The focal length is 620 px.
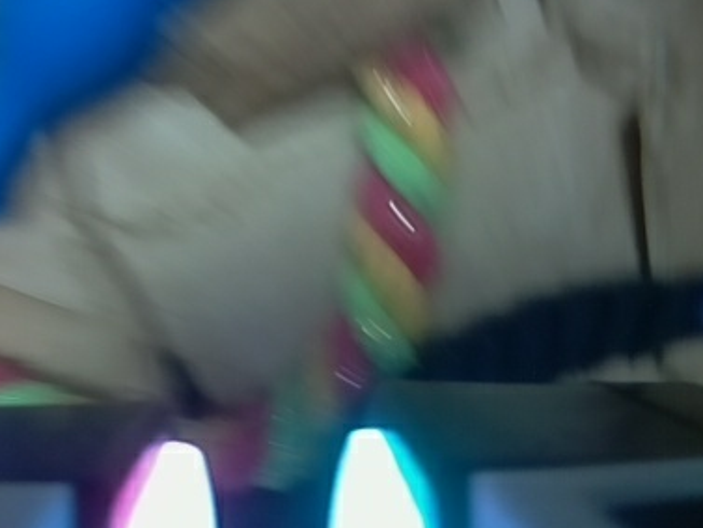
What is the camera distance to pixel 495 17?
13.2 cm

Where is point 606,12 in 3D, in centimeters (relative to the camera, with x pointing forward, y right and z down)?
(13.4, 5.4, -5.3)

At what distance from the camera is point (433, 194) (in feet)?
0.452

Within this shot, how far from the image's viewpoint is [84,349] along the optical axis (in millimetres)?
136

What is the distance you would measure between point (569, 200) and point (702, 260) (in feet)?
0.110

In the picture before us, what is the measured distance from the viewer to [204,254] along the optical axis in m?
0.135

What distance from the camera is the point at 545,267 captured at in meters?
0.143

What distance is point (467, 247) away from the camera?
0.141 meters

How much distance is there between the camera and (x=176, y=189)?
13.2 cm

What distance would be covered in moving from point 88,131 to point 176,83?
0.022 m

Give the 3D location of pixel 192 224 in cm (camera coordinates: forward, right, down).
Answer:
(13.4, -3.5, -0.8)

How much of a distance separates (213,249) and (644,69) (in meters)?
0.100

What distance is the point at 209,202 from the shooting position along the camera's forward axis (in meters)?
0.133

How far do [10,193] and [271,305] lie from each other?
6.4 cm

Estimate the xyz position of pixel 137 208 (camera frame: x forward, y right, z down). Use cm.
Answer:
(13.2, -4.7, -1.2)

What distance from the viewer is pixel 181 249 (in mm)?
134

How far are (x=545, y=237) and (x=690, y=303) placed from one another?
0.037 metres

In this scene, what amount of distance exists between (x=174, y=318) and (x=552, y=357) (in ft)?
0.281
